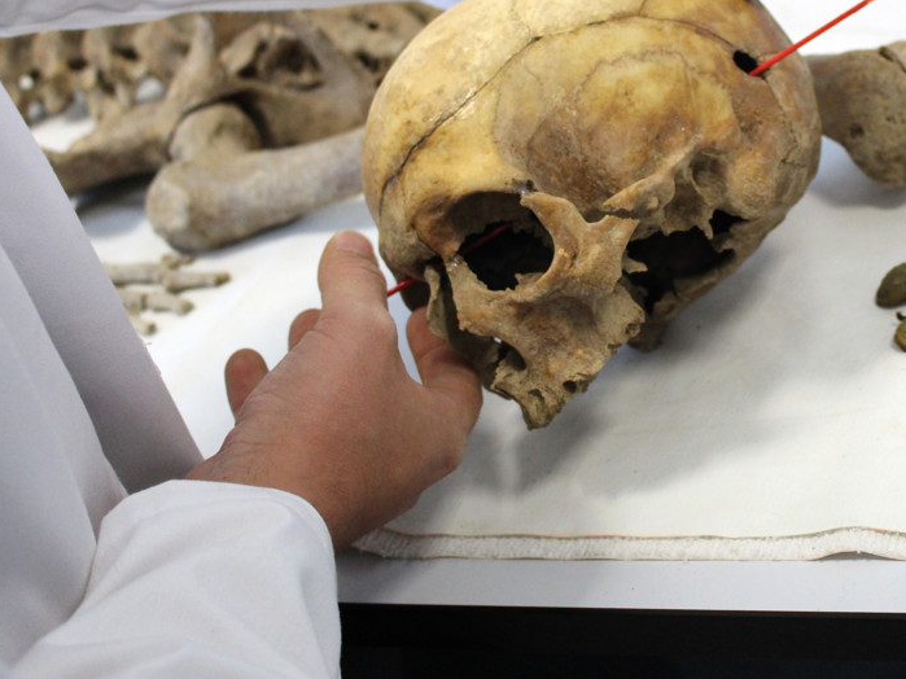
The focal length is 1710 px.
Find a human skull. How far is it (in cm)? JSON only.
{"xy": [583, 163], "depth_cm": 58.1}
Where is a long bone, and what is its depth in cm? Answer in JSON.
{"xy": [327, 170], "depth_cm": 83.6}
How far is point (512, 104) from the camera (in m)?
0.586
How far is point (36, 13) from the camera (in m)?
0.667
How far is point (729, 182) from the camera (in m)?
0.592
